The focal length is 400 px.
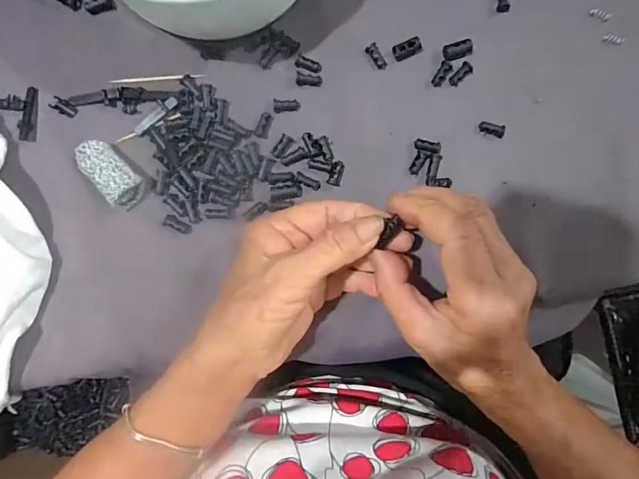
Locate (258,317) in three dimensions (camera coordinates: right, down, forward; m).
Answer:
(-0.030, 0.039, 0.199)

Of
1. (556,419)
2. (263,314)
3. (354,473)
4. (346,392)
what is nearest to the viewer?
(263,314)

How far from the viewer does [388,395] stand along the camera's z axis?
0.32 m

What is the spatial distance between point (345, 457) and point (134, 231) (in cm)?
20.4

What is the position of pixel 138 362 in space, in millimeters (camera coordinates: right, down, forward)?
(-121, 82, 269)

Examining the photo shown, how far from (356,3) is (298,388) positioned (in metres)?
0.29

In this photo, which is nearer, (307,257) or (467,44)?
(307,257)

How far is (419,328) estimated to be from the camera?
0.21 meters

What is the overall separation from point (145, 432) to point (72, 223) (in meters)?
0.14

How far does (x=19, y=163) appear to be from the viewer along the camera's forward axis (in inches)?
10.52

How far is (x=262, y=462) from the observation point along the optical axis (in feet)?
0.81

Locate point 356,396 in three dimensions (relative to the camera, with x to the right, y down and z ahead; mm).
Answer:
(29, 123, 314)

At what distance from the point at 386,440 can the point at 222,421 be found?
0.12 meters

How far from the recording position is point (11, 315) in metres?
0.25

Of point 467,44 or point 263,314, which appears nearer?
point 263,314

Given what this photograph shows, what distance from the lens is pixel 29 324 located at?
265 mm

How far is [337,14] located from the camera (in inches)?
10.66

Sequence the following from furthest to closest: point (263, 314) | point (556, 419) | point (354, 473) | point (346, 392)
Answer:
point (346, 392), point (354, 473), point (556, 419), point (263, 314)

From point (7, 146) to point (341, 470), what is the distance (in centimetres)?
30.0

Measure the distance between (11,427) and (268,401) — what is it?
0.67 metres

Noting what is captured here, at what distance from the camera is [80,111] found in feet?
0.88

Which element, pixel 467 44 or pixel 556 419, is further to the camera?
pixel 467 44

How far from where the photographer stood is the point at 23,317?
0.26 metres
